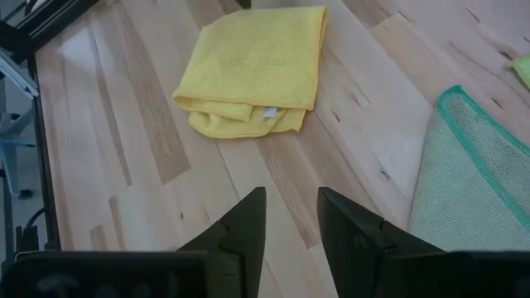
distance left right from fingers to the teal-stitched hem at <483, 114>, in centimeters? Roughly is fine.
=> right by 19 cm
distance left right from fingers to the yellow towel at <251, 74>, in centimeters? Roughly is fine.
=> left by 3 cm
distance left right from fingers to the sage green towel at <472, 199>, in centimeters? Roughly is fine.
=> right by 17 cm
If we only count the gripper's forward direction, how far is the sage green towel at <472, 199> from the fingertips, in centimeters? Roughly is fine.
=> about 11 cm
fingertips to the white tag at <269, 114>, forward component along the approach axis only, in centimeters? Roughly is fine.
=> about 21 cm
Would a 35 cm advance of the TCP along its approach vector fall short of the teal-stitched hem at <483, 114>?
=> no
